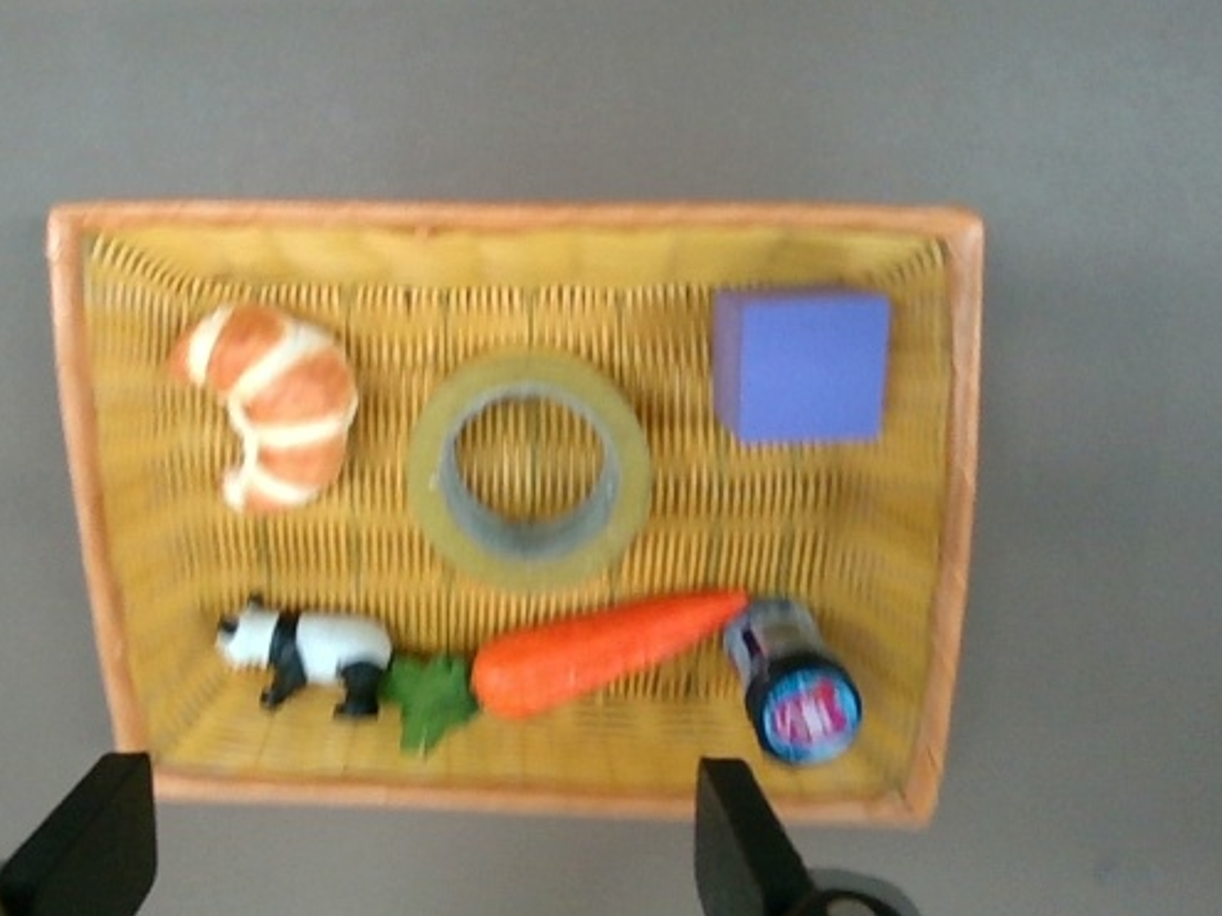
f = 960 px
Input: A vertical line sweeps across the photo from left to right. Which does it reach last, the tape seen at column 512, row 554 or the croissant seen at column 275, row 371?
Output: the tape
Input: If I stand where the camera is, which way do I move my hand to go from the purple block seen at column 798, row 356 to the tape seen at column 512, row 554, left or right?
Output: left
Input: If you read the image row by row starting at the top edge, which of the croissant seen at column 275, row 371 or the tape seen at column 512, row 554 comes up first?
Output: the croissant
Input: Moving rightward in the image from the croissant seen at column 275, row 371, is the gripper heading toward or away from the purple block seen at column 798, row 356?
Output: toward
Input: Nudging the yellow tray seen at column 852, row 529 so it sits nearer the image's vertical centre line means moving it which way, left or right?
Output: left
